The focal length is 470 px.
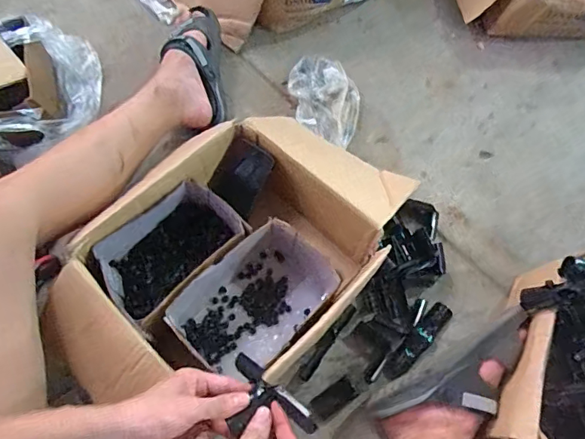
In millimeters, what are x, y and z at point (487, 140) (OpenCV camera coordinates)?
(360, -146, 875)

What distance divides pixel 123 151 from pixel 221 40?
0.364 meters

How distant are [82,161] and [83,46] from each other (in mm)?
389

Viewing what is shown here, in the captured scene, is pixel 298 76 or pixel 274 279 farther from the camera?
pixel 298 76

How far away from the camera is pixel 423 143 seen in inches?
34.68

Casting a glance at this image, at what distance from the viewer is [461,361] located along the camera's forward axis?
2.043 feet

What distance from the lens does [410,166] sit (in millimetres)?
861

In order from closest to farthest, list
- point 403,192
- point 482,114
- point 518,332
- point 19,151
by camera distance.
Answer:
point 518,332 < point 403,192 < point 19,151 < point 482,114

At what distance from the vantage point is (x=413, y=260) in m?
0.759

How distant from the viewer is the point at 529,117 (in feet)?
2.953

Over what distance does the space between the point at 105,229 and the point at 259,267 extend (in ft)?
0.761

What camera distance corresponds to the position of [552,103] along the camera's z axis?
919 mm

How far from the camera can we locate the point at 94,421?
434 mm

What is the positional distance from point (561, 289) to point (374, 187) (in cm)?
27.9

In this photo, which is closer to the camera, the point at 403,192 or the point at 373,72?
the point at 403,192

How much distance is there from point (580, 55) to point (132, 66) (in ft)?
2.995

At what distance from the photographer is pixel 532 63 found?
963 mm

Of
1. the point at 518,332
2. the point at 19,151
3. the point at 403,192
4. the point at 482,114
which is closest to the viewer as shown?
the point at 518,332

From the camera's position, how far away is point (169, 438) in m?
0.450

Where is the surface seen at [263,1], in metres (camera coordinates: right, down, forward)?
(-0.056, -0.419, 0.903)

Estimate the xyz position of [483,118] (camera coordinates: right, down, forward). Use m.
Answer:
(0.360, -0.190, 0.895)

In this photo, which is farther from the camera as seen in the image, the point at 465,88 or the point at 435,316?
the point at 465,88

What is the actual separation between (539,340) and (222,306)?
43.5 cm
